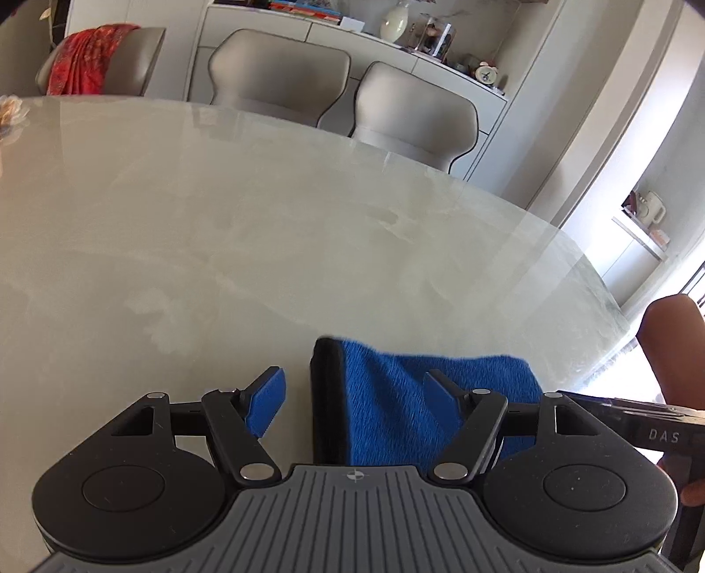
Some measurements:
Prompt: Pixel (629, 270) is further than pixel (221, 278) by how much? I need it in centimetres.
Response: 135.0

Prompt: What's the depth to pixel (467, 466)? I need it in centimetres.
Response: 6.1

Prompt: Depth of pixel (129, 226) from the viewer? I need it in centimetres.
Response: 23.8

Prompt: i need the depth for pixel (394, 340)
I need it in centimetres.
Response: 25.8

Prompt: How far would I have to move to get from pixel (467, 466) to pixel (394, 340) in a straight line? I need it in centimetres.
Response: 19.7

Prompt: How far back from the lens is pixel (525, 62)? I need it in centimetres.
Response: 96.9

